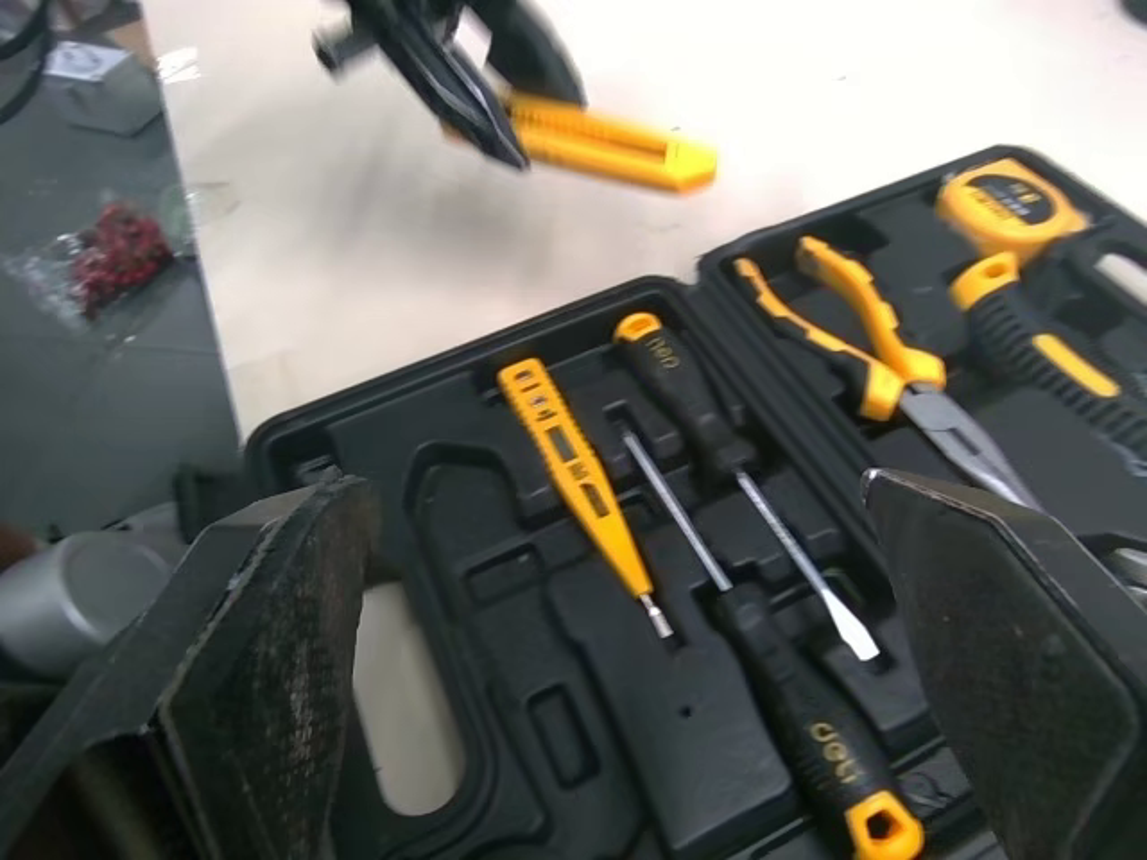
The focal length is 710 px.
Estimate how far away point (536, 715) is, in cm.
22.4
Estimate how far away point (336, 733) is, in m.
0.080
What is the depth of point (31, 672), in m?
0.353
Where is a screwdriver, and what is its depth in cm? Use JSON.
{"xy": [658, 357], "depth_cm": 28.0}
